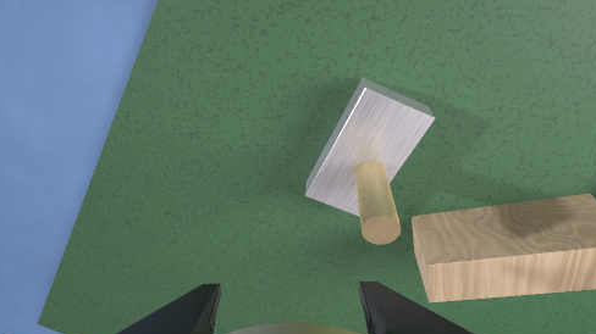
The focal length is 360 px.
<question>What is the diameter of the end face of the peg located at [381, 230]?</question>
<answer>1.9 centimeters.</answer>
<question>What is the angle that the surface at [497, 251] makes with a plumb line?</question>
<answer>1 deg.</answer>
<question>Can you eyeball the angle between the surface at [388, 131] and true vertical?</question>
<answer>90 deg.</answer>
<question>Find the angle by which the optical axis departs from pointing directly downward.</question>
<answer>32 deg.</answer>
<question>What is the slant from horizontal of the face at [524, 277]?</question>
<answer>0 deg.</answer>
